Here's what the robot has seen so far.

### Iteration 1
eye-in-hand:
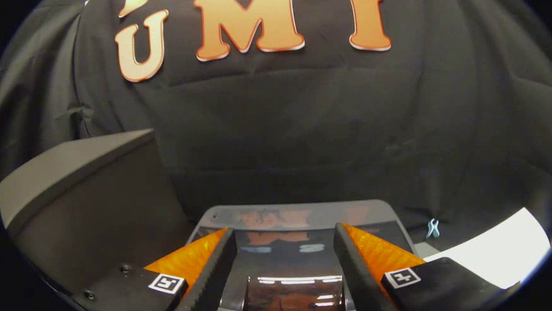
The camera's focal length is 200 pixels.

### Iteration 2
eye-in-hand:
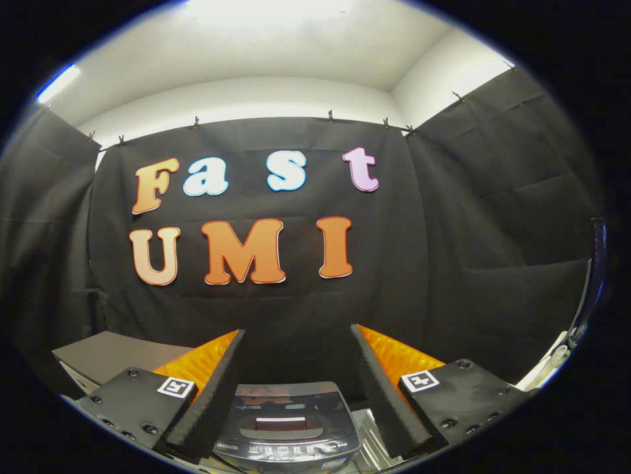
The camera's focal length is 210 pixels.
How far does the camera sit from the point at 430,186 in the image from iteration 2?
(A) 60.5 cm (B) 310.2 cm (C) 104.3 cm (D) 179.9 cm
C
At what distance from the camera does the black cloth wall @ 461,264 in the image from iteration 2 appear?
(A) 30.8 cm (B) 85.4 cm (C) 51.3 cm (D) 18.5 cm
B
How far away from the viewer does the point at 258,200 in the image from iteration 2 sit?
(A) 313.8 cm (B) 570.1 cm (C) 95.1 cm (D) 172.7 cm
C
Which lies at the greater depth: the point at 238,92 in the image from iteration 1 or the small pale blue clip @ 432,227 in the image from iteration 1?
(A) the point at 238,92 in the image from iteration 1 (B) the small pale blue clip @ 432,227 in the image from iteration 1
B
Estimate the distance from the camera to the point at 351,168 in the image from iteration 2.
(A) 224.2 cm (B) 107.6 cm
B
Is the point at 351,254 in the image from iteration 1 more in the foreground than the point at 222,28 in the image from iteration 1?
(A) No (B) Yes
B
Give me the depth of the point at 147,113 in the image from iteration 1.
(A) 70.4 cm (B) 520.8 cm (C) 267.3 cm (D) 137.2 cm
A
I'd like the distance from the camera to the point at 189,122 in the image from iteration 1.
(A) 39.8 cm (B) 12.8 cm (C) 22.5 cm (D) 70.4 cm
D
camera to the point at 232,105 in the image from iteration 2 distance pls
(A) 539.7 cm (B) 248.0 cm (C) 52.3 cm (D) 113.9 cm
D
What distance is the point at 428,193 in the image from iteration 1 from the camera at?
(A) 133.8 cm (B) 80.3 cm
B
